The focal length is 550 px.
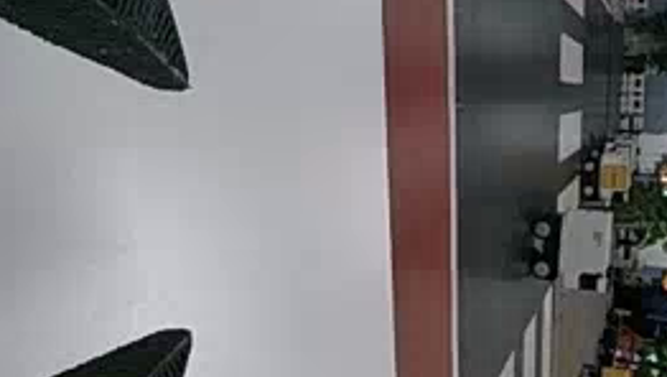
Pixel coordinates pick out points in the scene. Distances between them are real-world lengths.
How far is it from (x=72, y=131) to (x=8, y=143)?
2.8 centimetres

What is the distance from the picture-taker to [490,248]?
3882 mm

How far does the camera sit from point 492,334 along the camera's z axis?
13.197ft

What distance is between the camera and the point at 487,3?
3.591 meters

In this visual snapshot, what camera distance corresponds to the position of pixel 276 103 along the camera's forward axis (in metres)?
0.395

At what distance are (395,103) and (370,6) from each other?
1.948m

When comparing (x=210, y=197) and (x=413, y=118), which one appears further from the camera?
(x=413, y=118)

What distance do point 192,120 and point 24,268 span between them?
117 millimetres

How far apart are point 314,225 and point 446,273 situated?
2774 mm

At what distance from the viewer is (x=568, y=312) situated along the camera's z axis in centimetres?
720.9

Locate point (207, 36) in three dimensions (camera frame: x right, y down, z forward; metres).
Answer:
(-0.073, -0.089, 0.340)

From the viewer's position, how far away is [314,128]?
17.17 inches

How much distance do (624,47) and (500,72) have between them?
1144.6 cm

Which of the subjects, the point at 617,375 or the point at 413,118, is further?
the point at 617,375

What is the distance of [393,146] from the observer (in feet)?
7.940

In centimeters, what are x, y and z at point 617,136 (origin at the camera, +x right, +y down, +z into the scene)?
(703.0, -130.5, 1298.5)

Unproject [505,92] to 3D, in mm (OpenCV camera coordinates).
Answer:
(1308, -726, 4098)

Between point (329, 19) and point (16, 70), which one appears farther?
point (329, 19)

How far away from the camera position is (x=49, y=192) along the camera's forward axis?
27.1 cm

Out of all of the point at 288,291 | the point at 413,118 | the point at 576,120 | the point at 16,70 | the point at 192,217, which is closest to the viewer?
the point at 16,70

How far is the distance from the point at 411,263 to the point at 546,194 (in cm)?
374.2

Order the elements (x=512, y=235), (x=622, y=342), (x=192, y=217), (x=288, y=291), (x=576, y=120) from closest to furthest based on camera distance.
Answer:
(x=192, y=217) < (x=288, y=291) < (x=512, y=235) < (x=576, y=120) < (x=622, y=342)

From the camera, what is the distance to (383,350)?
0.546m
